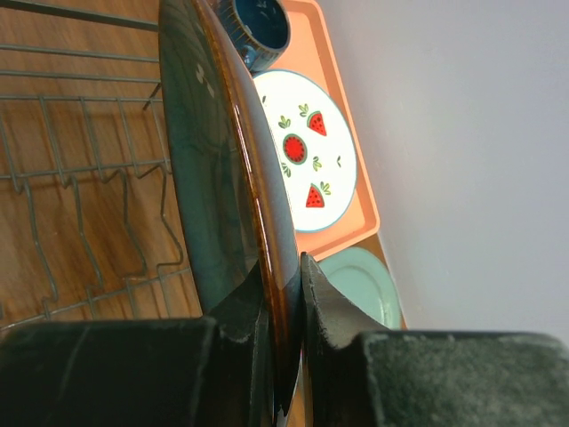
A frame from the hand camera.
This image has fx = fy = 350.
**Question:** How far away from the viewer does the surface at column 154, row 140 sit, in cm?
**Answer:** ~35.5 cm.

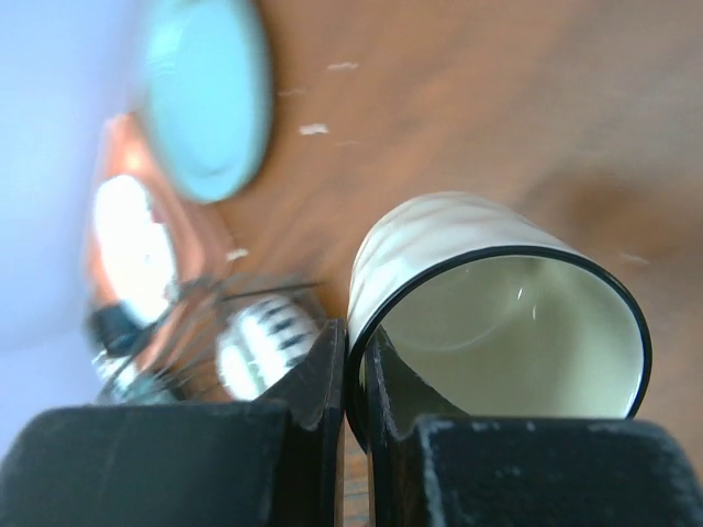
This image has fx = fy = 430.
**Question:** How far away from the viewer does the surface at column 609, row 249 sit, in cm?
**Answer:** ~24.6 cm.

